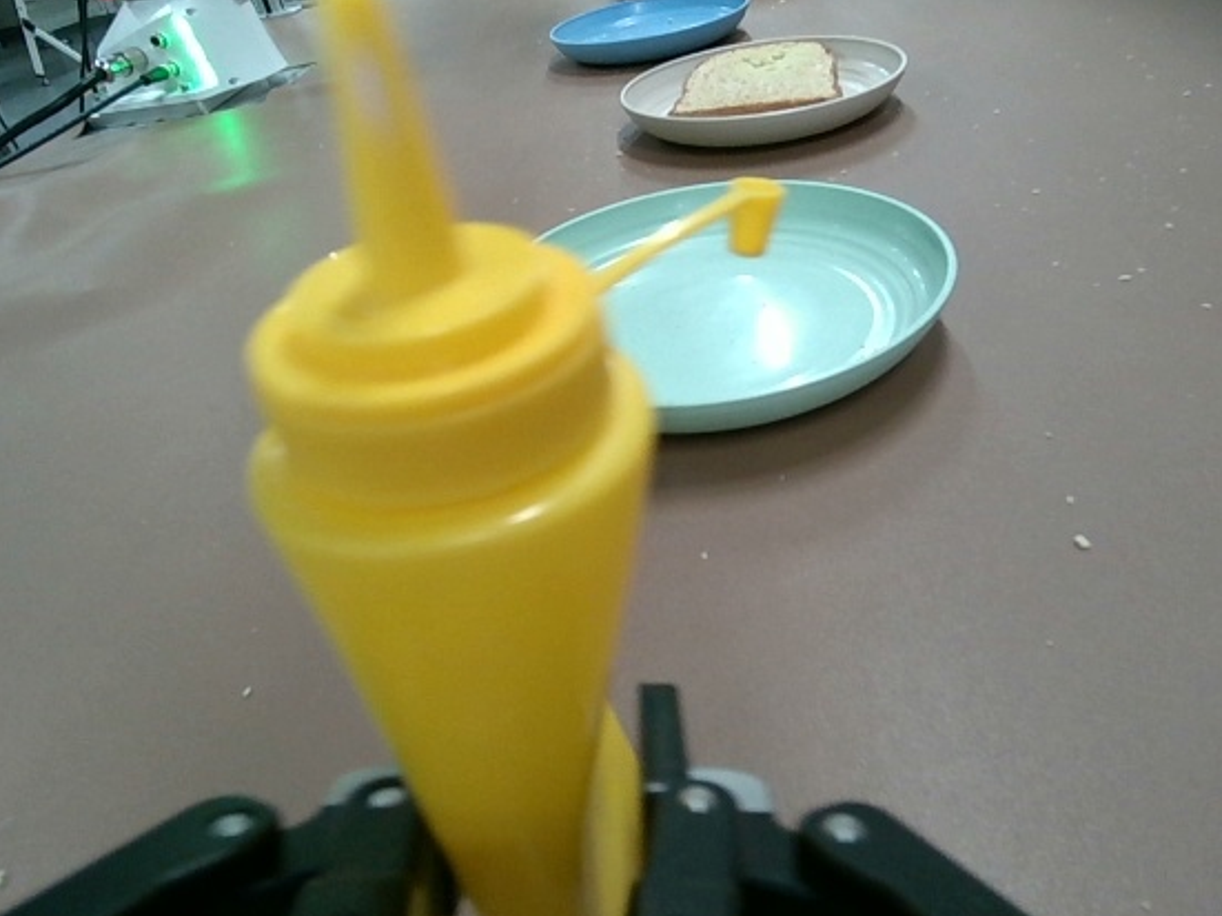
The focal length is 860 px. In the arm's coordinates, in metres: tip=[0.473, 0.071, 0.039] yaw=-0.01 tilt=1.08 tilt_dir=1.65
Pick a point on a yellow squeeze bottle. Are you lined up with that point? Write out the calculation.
Yellow squeeze bottle: pixel (451, 455)
Going straight down, the gripper lands at: (614, 858)
Gap right in the image ≈ 0.013 m, after correcting for the viewing angle (in raw pixels, the point is left of the landing spot)
Gap up in the image ≈ -0.045 m, after correcting for the viewing angle (in raw pixels, the point is above the landing spot)
Image right, in the arm's axes = (cos(yaw), sin(yaw)) = (cos(-0.01), sin(-0.01)) = (1.000, -0.010)
Image up, in the arm's axes = (-sin(yaw), cos(yaw)) = (0.010, 1.000)
Move = gap right × image right + gap up × image up = 0.013 × (1.000, -0.010) + (-0.045) × (0.010, 1.000) = (0.013, -0.045) m
New position = tip + move = (0.473, 0.071) + (0.013, -0.045) = (0.486, 0.026) m
Length of the move = √(0.013² + (-0.045)²) = 0.047 m
Lined up (within 0.02 m)? 0.047 ≥ 0.02, so no
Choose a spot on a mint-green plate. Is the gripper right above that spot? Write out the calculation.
Mint-green plate: pixel (741, 340)
Going straight down, the gripper lands at: (614, 858)
Gap right in the image ≈ 0.054 m
Gap up in the image ≈ 0.208 m
Image right, in the arm's axes = (cos(yaw), sin(yaw)) = (cos(-0.01), sin(-0.01)) = (1.000, -0.010)
Image up, in the arm's axes = (-sin(yaw), cos(yaw)) = (0.010, 1.000)
Move = gap right × image right + gap up × image up = 0.054 × (1.000, -0.010) + 0.208 × (0.010, 1.000) = (0.056, 0.207) m
New position = tip + move = (0.473, 0.071) + (0.056, 0.207) = (0.529, 0.278) m
Length of the move = √(0.056² + 0.207²) = 0.214 m
Lined up (within 0.02 m)? 0.214 ≥ 0.02, so no
